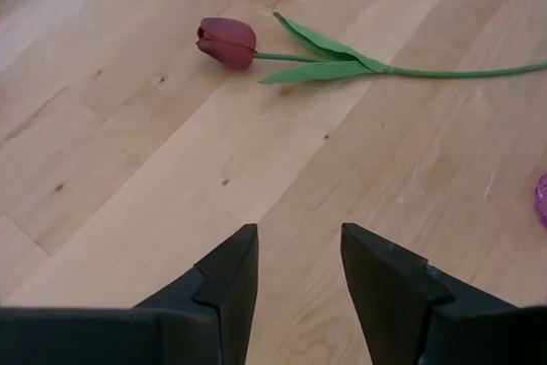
The real width of the dark red tulip is roughly 4 centimeters.
